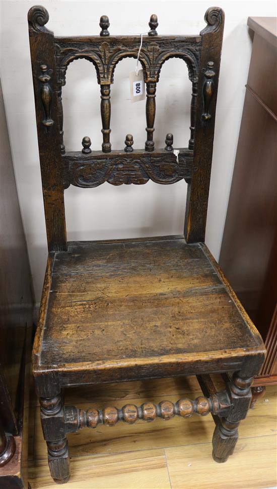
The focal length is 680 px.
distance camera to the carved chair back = 5.0 ft
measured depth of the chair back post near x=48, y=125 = 4.7 ft
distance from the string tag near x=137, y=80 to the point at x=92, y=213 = 1.5 ft
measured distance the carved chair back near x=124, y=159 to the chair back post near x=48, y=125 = 0.6 ft
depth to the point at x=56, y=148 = 4.9 ft
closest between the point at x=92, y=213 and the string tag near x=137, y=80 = The string tag near x=137, y=80
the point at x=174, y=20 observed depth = 5.1 ft
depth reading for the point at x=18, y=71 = 5.1 ft
